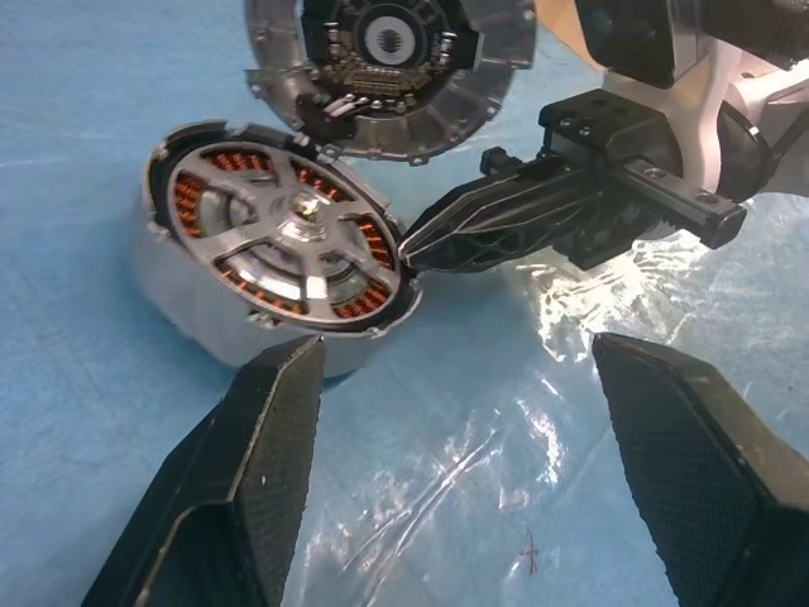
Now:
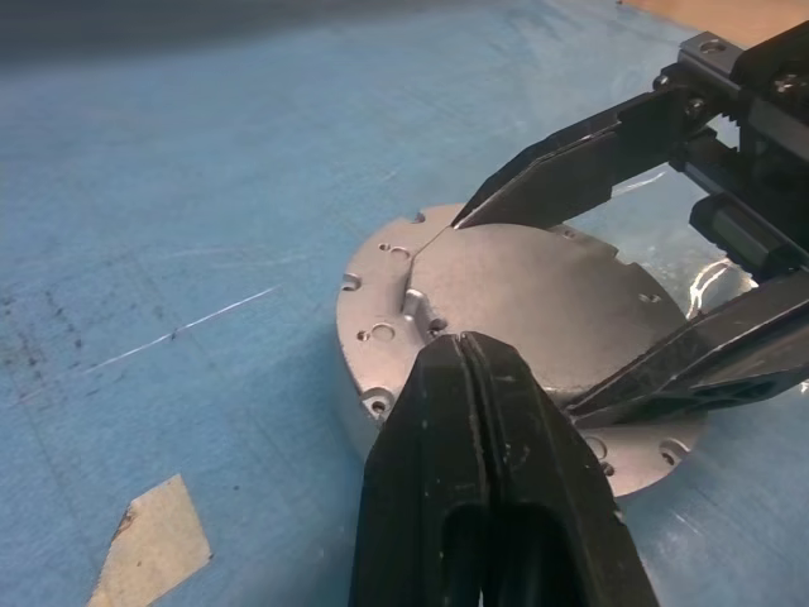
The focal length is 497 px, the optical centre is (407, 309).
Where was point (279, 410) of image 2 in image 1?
[47, 261]
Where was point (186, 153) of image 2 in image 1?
out of view
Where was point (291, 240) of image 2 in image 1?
[97, 119]
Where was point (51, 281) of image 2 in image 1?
out of view
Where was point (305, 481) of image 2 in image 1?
[58, 320]
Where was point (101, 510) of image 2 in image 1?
out of view
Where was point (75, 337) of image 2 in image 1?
out of view
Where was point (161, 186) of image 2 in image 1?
out of view
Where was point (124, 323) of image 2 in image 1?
out of view
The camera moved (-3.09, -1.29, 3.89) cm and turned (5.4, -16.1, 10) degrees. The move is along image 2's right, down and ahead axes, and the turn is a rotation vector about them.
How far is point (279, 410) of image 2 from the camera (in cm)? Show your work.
In image 1: (47, 261)
Lens distortion: too large to triangulate
Depth ≈ 14.5 cm
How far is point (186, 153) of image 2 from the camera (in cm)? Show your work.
In image 1: out of view, so can't triangulate
Depth ≈ 23.7 cm
